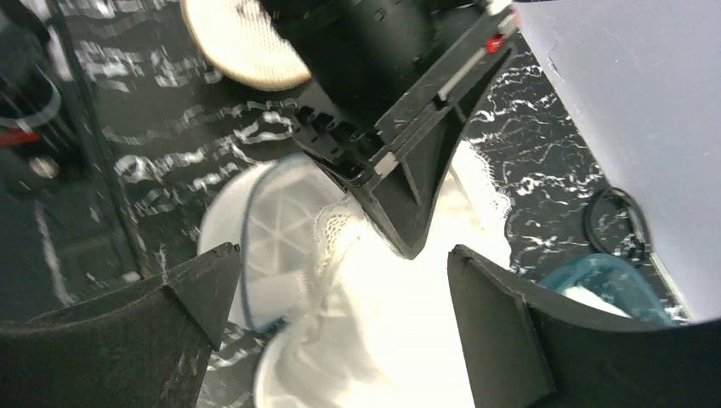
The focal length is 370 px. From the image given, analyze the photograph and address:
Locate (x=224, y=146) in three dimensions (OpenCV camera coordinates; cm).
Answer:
(-16.4, -7.3, 44.2)

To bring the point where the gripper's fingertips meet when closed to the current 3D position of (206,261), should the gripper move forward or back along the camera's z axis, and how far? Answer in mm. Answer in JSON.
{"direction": "back", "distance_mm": 31}

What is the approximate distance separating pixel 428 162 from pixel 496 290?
0.324 ft

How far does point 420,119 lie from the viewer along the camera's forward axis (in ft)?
0.491

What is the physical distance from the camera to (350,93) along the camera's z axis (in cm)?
15.3

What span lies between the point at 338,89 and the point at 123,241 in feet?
1.104

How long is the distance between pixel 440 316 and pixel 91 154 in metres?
0.401

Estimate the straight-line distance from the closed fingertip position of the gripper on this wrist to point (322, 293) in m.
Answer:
0.034

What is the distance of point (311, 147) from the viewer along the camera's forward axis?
16.4 centimetres

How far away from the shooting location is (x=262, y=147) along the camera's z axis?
0.456 meters

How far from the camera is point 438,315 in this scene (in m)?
0.205

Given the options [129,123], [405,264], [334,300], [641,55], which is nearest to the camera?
[334,300]

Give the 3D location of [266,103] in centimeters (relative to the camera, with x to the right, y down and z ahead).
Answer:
(-12.3, -13.5, 47.7)

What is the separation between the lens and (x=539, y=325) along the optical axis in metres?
0.075

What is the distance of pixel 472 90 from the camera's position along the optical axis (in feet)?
0.557

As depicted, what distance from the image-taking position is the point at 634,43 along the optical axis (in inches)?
22.20

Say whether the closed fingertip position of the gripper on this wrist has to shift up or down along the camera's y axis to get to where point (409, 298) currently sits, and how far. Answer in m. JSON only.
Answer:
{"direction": "down", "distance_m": 0.031}

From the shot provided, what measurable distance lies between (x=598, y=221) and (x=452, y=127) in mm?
551

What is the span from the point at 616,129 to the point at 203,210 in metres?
0.668

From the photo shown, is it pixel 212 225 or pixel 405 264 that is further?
pixel 212 225

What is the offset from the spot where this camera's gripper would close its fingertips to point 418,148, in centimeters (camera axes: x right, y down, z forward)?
(3.5, -4.6, 2.7)

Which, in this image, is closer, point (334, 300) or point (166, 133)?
point (334, 300)

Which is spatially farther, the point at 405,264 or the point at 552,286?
the point at 552,286

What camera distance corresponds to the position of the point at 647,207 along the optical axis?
62.7cm

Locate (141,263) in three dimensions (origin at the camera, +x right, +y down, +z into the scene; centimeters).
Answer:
(-22.6, 5.8, 37.7)

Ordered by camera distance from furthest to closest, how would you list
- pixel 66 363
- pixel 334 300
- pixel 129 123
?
pixel 129 123 → pixel 334 300 → pixel 66 363

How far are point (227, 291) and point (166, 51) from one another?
0.436m
